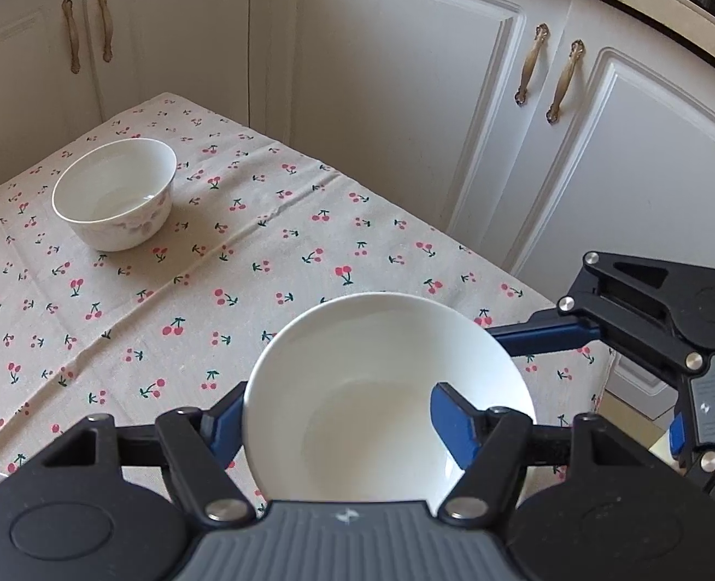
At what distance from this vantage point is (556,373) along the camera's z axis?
10.44 inches

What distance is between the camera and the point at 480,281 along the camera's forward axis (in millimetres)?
312

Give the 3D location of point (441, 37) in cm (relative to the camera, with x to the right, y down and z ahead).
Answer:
(14.0, -41.4, 56.5)

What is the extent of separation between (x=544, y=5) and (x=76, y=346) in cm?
67.0

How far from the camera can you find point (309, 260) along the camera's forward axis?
0.304 m

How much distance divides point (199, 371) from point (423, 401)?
143 millimetres

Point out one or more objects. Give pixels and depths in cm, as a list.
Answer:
- small flowered bowl [114, 194]: 31.2 cm
- cherry-print tablecloth [132, 309]: 25.8 cm
- plain white bowl [379, 391]: 17.2 cm

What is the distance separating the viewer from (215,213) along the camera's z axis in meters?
0.324

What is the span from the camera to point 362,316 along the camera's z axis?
16.7 cm

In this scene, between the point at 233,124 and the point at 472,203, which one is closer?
the point at 233,124

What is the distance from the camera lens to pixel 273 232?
317 millimetres

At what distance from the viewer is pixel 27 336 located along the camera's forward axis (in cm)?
22.9

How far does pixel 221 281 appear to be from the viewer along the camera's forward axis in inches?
11.15

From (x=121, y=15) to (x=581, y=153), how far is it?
31.46 inches

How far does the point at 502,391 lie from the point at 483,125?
0.590m

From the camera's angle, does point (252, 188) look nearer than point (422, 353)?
No

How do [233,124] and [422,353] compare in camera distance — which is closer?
[422,353]

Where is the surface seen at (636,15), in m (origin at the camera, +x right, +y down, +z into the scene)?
(0.370, -0.363, 0.347)
